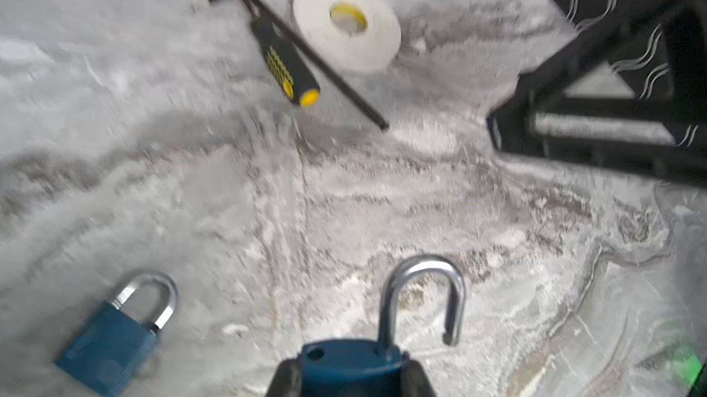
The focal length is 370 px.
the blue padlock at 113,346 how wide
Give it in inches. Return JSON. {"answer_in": 1.4}
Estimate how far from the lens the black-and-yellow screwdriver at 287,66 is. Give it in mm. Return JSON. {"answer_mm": 318}
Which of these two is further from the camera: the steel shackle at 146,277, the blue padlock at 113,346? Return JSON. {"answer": "steel shackle"}
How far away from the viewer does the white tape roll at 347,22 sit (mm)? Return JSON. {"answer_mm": 397}
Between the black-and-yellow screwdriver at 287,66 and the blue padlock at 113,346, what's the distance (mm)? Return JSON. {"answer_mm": 221}
